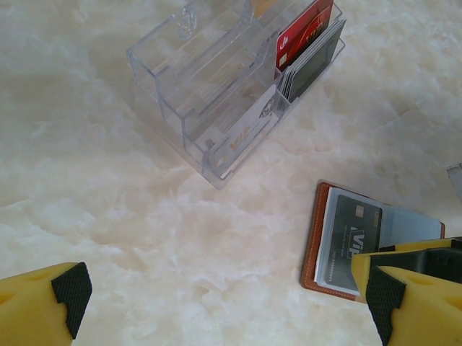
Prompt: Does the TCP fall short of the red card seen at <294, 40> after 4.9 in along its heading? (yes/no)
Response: Yes

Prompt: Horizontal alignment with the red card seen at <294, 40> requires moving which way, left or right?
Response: Right

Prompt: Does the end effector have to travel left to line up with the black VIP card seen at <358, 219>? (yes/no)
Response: No

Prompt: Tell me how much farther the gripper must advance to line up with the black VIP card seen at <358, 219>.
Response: ~163 mm

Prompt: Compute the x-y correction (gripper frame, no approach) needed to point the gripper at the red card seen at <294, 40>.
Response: 55 mm to the right, 70 mm up

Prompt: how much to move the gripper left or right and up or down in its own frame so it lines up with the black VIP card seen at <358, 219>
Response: 128 mm to the right, 89 mm down

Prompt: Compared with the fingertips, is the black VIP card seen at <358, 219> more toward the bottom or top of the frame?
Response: Top

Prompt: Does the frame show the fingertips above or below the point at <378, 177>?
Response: Below

